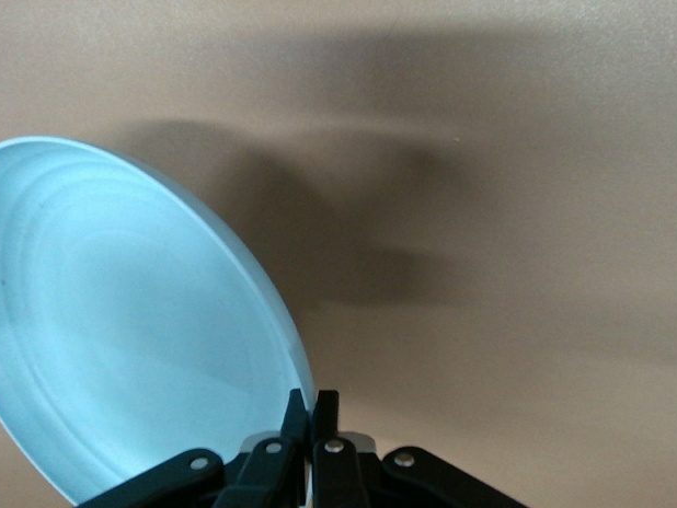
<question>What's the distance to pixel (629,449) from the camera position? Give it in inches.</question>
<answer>Roughly 9.2 inches from the viewpoint.</answer>
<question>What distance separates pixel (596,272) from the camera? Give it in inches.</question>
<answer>7.8 inches from the camera.</answer>
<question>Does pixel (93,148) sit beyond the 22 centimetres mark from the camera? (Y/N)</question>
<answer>N</answer>
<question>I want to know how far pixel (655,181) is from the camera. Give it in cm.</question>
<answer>Looks like 17.5 centimetres.</answer>
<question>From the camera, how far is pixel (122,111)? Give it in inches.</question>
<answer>Pixel (122,111) sits about 9.7 inches away.</answer>
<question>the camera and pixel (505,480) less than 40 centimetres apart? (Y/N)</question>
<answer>Y</answer>
